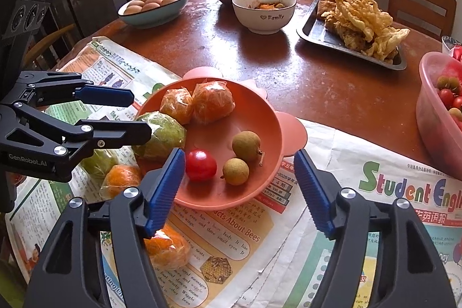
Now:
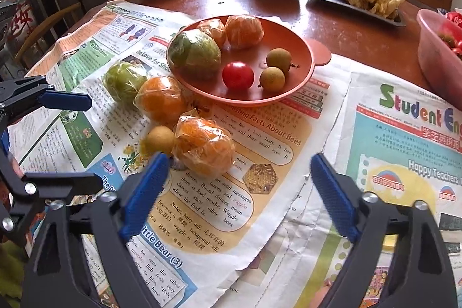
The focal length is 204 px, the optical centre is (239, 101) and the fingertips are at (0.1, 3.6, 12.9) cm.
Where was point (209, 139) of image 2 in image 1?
[160, 249]
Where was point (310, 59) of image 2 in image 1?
[280, 146]
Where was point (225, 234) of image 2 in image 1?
out of view
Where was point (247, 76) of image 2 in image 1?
[209, 168]
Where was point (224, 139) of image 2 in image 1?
[173, 251]
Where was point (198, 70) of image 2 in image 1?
[160, 159]
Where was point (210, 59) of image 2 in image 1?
[170, 148]
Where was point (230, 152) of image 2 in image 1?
[180, 257]
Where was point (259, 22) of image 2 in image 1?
[229, 93]
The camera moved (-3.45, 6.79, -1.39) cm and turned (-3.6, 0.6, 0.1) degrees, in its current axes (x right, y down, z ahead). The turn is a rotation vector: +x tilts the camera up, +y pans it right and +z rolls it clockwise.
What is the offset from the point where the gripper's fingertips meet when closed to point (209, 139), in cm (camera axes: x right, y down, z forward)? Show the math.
Same point in image 1: (160, 249)
Lens distortion: too large to triangulate
Depth ≈ 11.9 cm
Right of the camera = (x - centre x) × depth / focal length = (209 - 239) × 11.9 / 204 = -1.8 cm
Down from the camera = (y - centre y) × depth / focal length = (139 - 101) × 11.9 / 204 = 2.2 cm
From the fingertips = (right, down, depth) - fingertips = (-1.8, 2.2, 11.9) - (0.1, 3.6, 12.9) = (-1.9, -1.4, -1.0) cm
If I closed now, would that point be between the fingertips? maybe
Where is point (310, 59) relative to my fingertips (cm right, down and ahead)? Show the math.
Same point in image 1: (280, 146)
Lens distortion: small
Without the rotation = (280, 146) rotated by (3.6, -0.6, -0.1) degrees = (277, 133)
Shift in y = 133 - 59 = 74 px
Pixels from centre = 133 - 101 = 32 px
Depth = (focal length × move down - pixels from centre × move ahead) / shift = (204 × 6.79 - 32 × (-1.39)) / 74 = (1385.16 - (-44.48)) / 74 = 1429.64 / 74 = 19.3 cm
Right of the camera ≈ 7.1 cm
Down from the camera ≈ -4.2 cm
From the fingertips = (right, down, depth) - fingertips = (7.1, -4.2, 19.3) - (0.1, 3.6, 12.9) = (7.0, -7.8, 6.4) cm
If I closed now, would that point be between the fingertips? no
